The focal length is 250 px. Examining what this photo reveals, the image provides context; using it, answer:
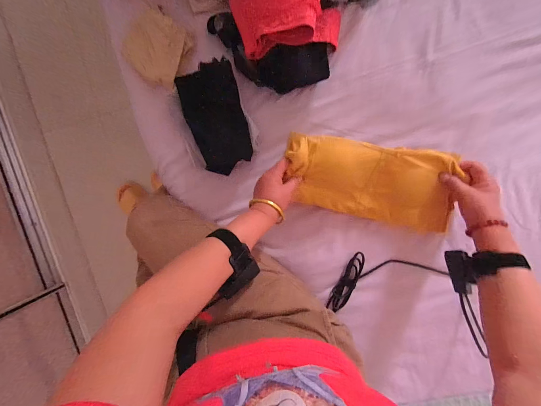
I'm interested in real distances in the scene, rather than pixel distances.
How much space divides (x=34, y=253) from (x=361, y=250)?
1.098 m

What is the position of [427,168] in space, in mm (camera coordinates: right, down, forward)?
(274, -60, 435)

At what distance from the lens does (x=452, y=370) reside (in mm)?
532

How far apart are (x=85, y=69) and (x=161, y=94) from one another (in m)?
0.870

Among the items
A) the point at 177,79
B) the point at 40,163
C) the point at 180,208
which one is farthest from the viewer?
the point at 40,163

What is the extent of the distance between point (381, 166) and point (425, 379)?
0.477 m

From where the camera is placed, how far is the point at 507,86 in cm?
47.5

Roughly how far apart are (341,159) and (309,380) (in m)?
0.327

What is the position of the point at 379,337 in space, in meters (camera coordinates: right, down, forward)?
(0.238, 0.292, 0.545)

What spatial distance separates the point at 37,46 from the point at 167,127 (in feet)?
3.303

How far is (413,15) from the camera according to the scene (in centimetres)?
46.4

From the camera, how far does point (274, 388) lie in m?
0.209

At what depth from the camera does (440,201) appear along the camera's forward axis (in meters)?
0.462

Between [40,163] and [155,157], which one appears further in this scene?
[40,163]

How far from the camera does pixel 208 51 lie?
481mm

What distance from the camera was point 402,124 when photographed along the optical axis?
490 millimetres

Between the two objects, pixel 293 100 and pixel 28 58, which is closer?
pixel 293 100

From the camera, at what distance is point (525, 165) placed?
1.566ft

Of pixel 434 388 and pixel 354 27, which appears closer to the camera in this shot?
pixel 354 27

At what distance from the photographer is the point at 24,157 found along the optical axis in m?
0.916

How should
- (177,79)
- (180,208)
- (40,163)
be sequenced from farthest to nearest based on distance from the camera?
(40,163), (180,208), (177,79)

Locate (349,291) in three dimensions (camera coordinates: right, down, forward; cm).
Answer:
(16.4, 18.3, 51.7)

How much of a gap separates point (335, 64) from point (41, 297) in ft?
3.777
